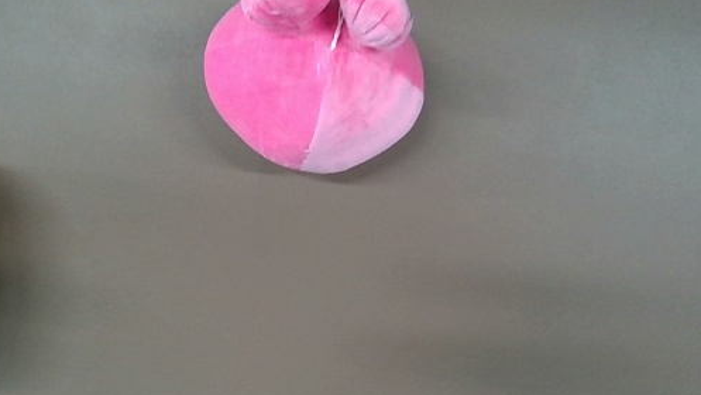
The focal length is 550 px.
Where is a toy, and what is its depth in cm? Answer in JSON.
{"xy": [315, 71], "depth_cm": 38.9}
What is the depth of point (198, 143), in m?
0.546
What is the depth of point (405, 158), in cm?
54.8
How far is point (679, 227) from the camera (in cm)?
56.1
